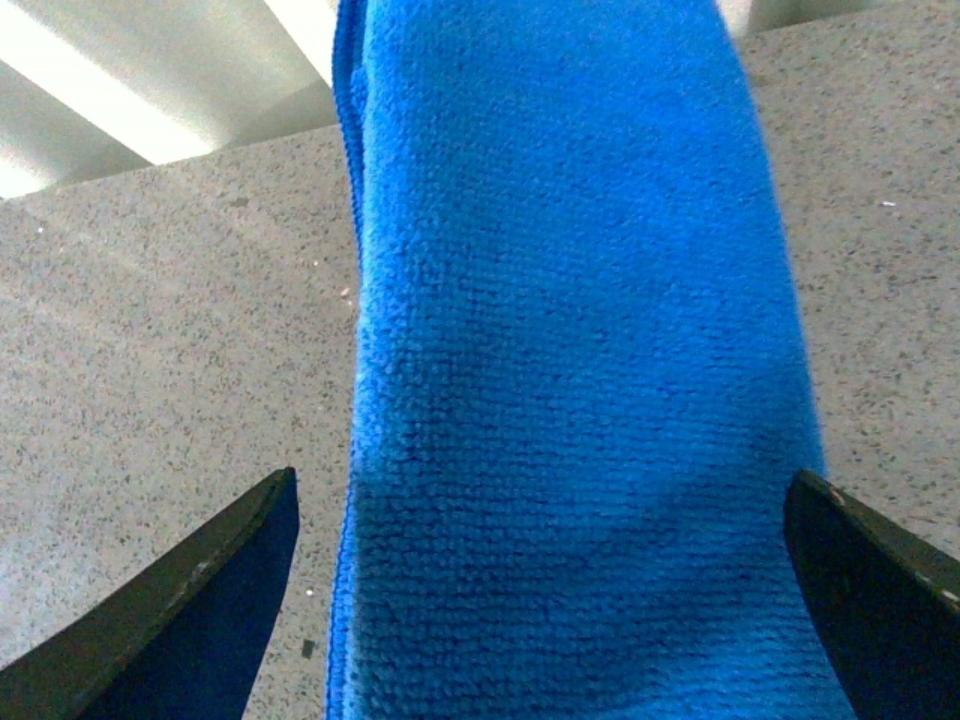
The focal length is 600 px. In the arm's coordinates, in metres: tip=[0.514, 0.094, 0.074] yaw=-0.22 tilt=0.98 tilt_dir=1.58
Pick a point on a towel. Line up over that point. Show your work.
Towel: at (570, 375)
Going straight down, the gripper lands at: (531, 494)
Offset right in the image ≈ 0.008 m
Offset up in the image ≈ 0.021 m
Image right, in the arm's axes = (cos(yaw), sin(yaw)) = (cos(-0.22), sin(-0.22)) = (0.976, -0.218)
Image up, in the arm's axes = (-sin(yaw), cos(yaw)) = (0.218, 0.976)
Move = offset right × image right + offset up × image up = 0.008 × (0.976, -0.218) + 0.021 × (0.218, 0.976) = (0.012, 0.019) m
Goal = tip + move = (0.514, 0.094) + (0.012, 0.019) = (0.526, 0.113) m
Length of the move = √(0.012² + 0.019²) = 0.022 m
Lined up before moving (within 0.02 m)? 0.022 ≥ 0.02, so no
